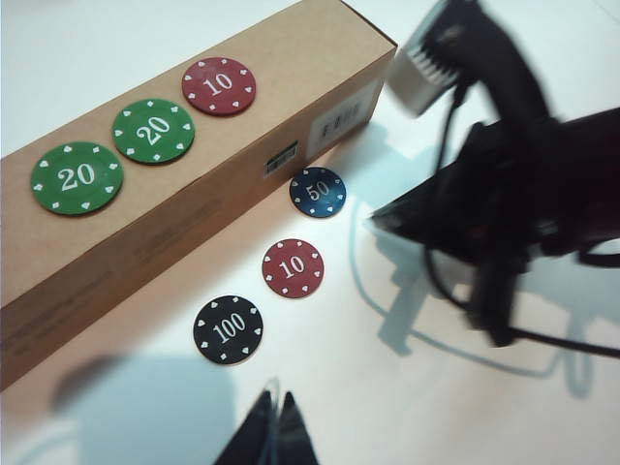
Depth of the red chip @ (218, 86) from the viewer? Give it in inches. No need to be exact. 9 inches
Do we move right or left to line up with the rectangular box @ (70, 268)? left
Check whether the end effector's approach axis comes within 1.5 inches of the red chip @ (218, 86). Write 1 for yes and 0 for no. 0
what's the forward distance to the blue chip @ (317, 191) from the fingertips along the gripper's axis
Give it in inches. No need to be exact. 8 inches
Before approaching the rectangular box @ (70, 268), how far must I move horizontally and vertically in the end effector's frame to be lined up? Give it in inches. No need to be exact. 4 inches left; 1 inch down
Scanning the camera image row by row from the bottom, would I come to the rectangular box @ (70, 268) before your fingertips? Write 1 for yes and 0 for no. 0
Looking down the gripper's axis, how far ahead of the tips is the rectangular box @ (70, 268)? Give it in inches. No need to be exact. 4 inches
